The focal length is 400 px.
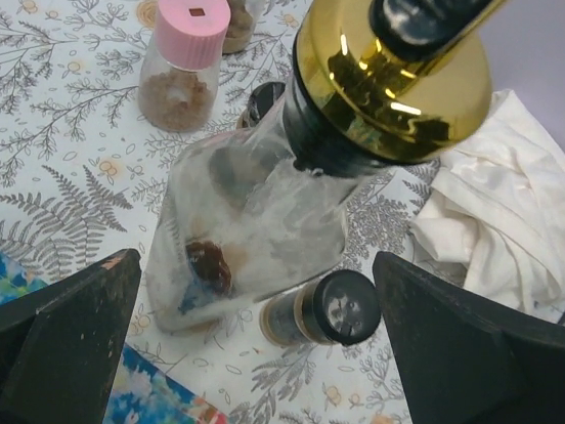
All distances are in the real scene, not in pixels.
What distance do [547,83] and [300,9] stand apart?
0.275 m

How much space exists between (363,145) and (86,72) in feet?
1.076

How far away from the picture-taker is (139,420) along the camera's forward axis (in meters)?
0.249

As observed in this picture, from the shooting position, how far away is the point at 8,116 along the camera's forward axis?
0.947ft

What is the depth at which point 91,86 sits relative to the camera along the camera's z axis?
0.320 meters

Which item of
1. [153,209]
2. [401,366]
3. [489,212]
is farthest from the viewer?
[489,212]

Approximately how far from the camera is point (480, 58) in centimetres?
6.9

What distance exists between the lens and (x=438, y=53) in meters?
0.060

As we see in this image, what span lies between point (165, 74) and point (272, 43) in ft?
0.536

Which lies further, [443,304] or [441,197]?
[441,197]

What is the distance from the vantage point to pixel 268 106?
0.244 m

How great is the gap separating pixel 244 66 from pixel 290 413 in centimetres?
30.3

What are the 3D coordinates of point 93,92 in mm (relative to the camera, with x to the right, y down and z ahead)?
(-155, -98, 319)

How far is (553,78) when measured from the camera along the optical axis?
43.4cm

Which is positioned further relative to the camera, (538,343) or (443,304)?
(443,304)

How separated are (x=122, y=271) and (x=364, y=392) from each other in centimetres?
25.3

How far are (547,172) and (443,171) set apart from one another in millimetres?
100

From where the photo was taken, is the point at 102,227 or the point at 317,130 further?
the point at 102,227

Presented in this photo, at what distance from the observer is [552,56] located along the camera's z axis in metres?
0.425

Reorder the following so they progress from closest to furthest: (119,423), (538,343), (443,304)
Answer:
(538,343), (443,304), (119,423)

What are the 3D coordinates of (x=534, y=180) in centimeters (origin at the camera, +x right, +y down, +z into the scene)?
(23.7, -2.9, 38.7)

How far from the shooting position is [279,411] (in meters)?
0.291

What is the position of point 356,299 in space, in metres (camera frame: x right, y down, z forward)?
(0.041, 0.048, 0.223)
